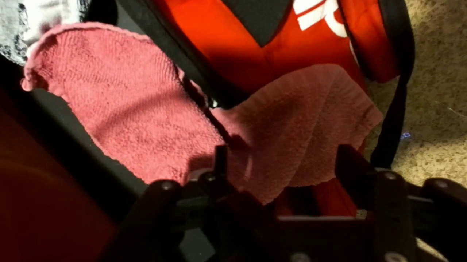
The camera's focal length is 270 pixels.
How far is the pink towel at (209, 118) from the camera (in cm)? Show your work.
Real span ≈ 25.4 cm
Edges: (21, 85), (359, 145)
Span in the image = √((359 − 21)² + (145 − 85)²) = 343 px
Distance from the camera = focal length × real span / span in the image = 270 × 25.4 / 343 = 20.0 cm
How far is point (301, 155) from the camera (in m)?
0.172
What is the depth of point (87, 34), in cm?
19.1
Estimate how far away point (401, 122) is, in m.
0.217
